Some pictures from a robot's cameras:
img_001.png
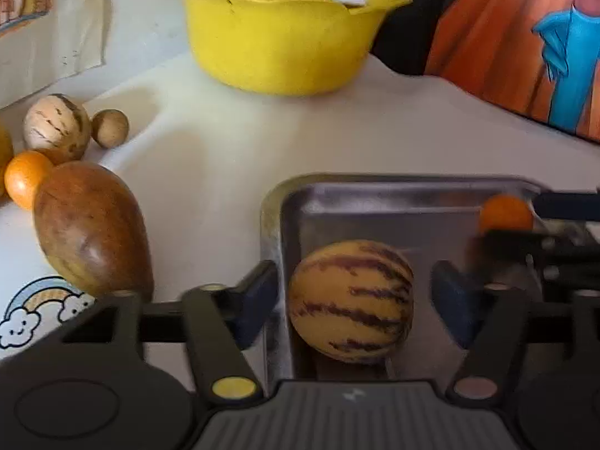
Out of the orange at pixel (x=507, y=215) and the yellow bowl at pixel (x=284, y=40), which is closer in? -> the orange
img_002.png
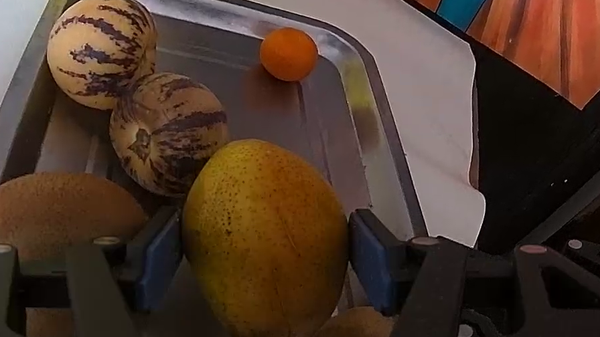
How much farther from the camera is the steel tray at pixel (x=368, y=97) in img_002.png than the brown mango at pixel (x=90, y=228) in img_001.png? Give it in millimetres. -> 160 mm
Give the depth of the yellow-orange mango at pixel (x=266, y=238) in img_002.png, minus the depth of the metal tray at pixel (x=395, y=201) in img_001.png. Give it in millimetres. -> -127 mm
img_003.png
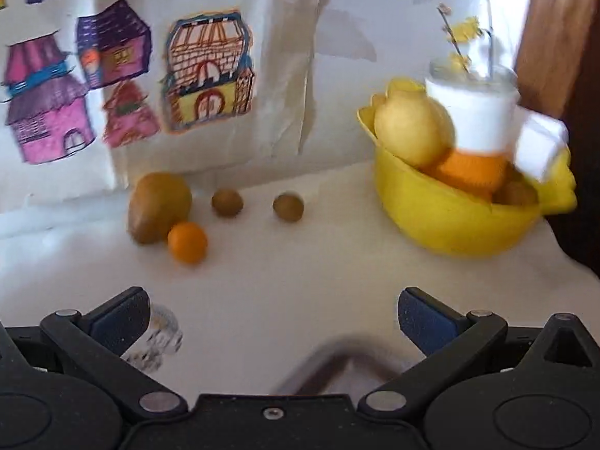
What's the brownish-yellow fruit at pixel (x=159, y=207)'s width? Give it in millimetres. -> 56 mm
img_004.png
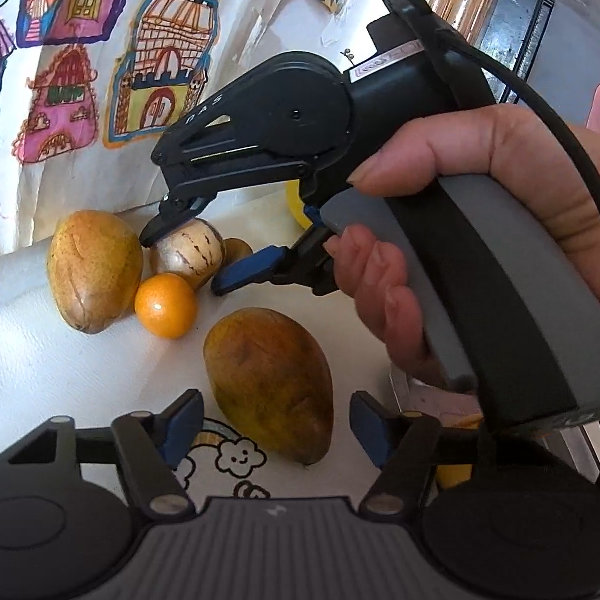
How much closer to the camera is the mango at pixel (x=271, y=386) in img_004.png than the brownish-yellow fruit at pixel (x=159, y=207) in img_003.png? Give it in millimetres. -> 176 mm
